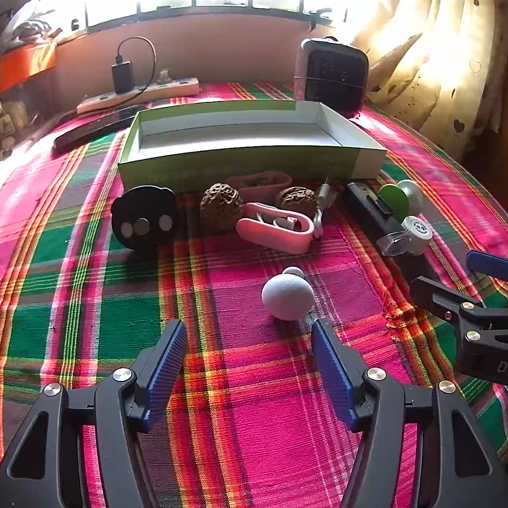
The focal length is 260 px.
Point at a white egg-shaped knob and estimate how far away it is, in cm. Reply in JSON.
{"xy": [288, 296], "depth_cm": 11.8}
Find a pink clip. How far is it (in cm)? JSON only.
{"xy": [276, 228], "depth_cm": 15.1}
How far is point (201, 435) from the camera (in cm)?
9.1
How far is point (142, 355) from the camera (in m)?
0.083
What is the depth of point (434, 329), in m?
0.127
